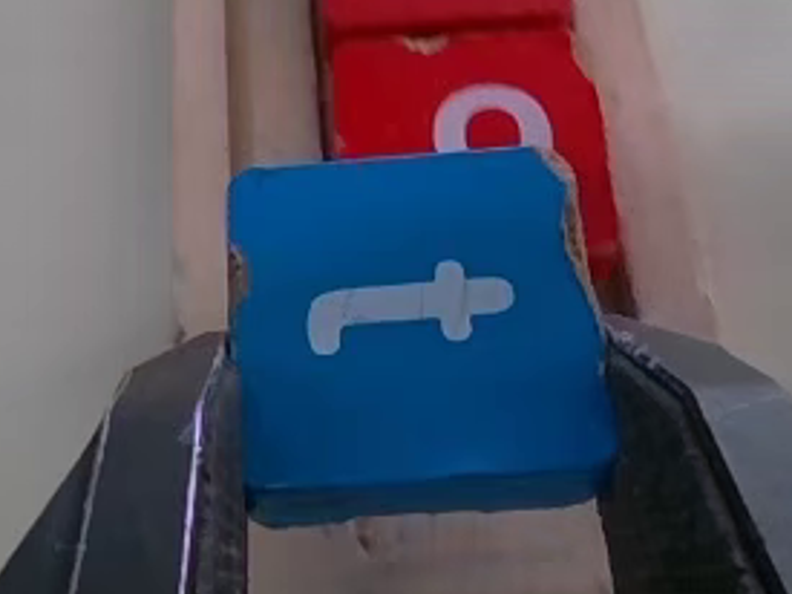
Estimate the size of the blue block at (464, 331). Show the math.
True size ≈ 3.1 cm
Endpoints: (234, 349), (598, 321)
Apparent size = √((598 - 234)² + (349 - 321)²) = 365 px
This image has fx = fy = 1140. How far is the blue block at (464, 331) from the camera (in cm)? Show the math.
Distance from the camera = focal length · true size / apparent size = 1140 · 3.1 / 365 = 9.7 cm
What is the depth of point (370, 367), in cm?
9.4
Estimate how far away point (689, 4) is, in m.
0.147
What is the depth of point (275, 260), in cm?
10.1
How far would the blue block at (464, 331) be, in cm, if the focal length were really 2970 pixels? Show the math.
Distance from the camera = focal length · true size / apparent size = 2970 · 3.1 / 365 = 25.2 cm
